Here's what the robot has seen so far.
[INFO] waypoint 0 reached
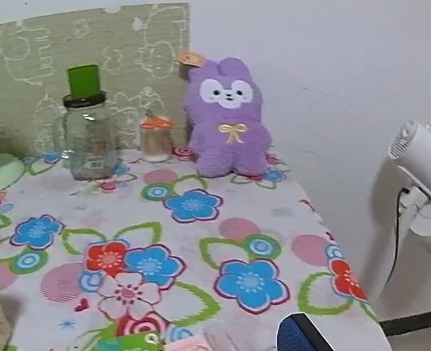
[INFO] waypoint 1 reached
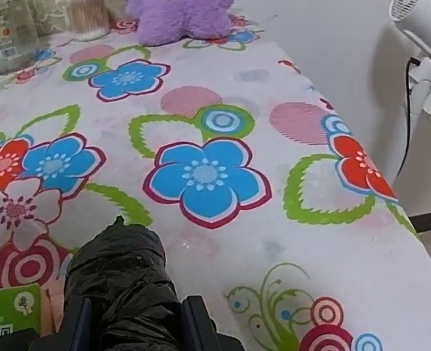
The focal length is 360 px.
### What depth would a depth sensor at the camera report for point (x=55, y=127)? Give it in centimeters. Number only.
29.1

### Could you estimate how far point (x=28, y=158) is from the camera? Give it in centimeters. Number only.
26.0

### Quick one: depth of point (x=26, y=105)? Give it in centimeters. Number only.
33.0

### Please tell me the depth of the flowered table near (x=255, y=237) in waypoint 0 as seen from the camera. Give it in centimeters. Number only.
45.0

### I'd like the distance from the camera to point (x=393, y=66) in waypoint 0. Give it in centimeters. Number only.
71.7

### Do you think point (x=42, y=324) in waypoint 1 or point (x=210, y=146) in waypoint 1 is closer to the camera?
point (x=42, y=324) in waypoint 1

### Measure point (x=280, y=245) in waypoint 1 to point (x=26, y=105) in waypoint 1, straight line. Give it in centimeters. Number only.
28.5

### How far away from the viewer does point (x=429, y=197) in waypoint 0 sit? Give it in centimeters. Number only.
66.2

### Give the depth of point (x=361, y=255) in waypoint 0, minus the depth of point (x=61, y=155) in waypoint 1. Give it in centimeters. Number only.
66.7

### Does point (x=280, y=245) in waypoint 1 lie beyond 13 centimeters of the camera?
Yes.

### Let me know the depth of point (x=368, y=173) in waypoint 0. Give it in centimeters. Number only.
82.2

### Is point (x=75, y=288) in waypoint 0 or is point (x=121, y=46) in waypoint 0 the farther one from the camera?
point (x=121, y=46) in waypoint 0

